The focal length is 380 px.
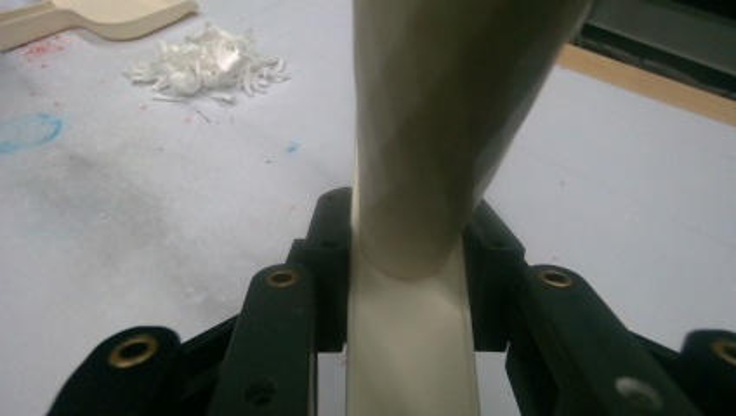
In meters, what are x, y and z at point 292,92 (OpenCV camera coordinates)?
(-0.068, -0.104, 0.340)

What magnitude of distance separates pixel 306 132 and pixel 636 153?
0.896 feet

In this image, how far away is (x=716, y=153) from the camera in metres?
0.32

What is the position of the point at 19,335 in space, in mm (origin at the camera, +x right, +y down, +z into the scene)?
(-181, 67, 196)

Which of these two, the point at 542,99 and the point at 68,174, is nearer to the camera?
the point at 68,174

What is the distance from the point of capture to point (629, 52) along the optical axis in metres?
1.52

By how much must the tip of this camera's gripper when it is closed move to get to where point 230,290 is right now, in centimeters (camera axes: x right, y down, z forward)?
(-8.8, 4.1, 10.5)

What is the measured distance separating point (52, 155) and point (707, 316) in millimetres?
450

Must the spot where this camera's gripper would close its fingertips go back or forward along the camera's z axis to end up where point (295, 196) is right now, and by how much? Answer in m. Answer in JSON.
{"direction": "forward", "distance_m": 0.152}

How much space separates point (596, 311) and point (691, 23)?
177.0 centimetres

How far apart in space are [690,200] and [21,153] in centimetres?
49.9

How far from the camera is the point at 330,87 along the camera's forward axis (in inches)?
13.73

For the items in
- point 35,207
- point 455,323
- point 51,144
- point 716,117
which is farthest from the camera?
point 716,117

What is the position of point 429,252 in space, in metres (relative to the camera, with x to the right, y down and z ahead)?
(0.013, 0.009, 0.080)

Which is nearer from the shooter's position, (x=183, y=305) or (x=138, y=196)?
(x=183, y=305)

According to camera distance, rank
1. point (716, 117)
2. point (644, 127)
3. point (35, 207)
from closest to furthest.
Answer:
point (35, 207)
point (644, 127)
point (716, 117)

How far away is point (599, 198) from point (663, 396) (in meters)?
0.27

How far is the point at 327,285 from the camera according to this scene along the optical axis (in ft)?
0.26

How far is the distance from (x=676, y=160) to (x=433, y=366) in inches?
13.52

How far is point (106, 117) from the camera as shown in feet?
1.01

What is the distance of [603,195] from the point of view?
0.28 meters

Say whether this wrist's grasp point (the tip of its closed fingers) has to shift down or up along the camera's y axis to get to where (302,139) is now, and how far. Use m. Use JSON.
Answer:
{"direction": "up", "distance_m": 0.061}

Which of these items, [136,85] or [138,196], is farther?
[136,85]

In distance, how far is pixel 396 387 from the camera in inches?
2.81

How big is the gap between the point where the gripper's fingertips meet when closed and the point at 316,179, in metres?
0.17

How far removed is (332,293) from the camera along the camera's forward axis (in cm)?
7.9

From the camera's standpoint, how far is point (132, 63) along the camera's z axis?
0.36 m
